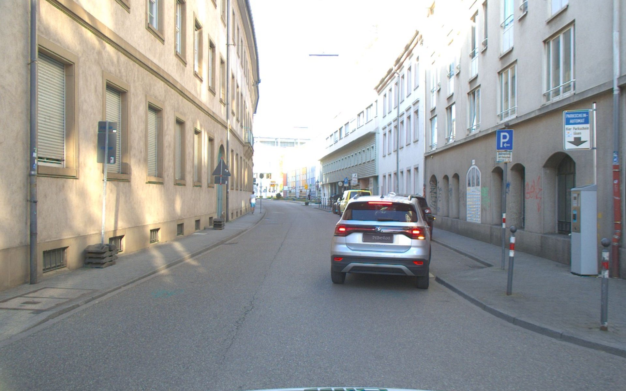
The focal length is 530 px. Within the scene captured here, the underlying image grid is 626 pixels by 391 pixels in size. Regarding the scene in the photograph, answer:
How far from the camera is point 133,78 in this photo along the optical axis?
13.9 m

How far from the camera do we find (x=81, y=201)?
1071cm

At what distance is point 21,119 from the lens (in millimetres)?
8809

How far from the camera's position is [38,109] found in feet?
30.9

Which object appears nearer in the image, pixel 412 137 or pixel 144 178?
pixel 144 178

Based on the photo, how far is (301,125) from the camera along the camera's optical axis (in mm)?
56103

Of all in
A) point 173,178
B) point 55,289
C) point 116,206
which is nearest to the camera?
point 55,289

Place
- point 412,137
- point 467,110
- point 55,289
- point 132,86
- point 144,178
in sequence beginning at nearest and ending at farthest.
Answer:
point 55,289 → point 132,86 → point 144,178 → point 467,110 → point 412,137

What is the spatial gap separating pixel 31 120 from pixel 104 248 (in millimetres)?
3203

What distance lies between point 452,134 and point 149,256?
14541mm

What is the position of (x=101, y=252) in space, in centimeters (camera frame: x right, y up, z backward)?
(-454, -120, -1106)

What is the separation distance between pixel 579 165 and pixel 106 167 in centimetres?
1019

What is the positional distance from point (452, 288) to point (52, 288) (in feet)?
21.8

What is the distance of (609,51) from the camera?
33.8 ft

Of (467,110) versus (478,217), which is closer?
(478,217)

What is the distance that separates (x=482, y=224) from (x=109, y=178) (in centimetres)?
1208

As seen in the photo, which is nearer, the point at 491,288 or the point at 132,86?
the point at 491,288

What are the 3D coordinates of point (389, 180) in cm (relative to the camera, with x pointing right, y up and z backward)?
(528, 87, -3922)

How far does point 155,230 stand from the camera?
1607cm

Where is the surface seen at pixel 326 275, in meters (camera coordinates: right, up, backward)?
(0.15, -1.46, -9.70)

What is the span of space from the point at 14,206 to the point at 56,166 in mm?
1419

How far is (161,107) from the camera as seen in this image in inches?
648

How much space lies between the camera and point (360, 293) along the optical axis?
833 centimetres
